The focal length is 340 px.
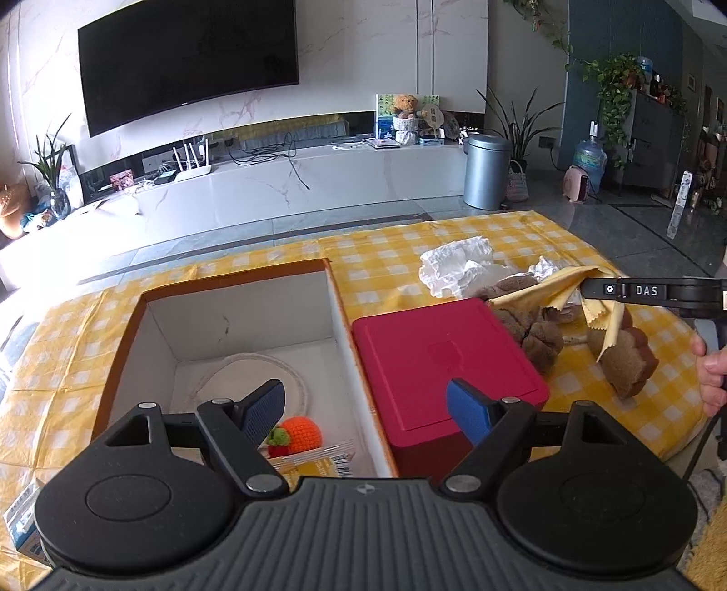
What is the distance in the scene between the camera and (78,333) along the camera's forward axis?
429 mm

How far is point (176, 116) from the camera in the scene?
141.1 centimetres

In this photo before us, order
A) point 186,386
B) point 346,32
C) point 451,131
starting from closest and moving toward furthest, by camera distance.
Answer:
point 186,386 → point 346,32 → point 451,131

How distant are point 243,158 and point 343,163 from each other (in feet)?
1.73

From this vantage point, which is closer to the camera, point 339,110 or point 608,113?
point 339,110

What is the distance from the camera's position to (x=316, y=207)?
5.633ft

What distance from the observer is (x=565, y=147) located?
2111mm

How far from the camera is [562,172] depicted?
225.0 centimetres

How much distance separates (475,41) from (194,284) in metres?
2.15

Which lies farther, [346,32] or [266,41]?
[346,32]

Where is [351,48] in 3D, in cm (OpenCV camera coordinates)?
(-6.9, -136.0, 144.4)

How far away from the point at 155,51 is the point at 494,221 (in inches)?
68.45

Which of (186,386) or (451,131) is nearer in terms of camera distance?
(186,386)

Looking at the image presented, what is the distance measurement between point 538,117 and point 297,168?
1746mm

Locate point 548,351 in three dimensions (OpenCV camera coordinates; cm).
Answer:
(20.2, 5.3, 33.3)

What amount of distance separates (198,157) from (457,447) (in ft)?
6.10

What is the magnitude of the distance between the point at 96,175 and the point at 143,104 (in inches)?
22.45

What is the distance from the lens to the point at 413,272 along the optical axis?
529 millimetres

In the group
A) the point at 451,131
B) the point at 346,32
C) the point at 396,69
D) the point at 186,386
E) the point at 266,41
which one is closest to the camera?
the point at 186,386

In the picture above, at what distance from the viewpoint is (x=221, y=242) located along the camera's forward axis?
4.987ft

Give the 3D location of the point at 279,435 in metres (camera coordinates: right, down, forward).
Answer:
(-0.072, 0.112, 0.267)

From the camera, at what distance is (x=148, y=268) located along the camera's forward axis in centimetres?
137.2

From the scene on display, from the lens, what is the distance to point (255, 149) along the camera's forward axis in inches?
66.27
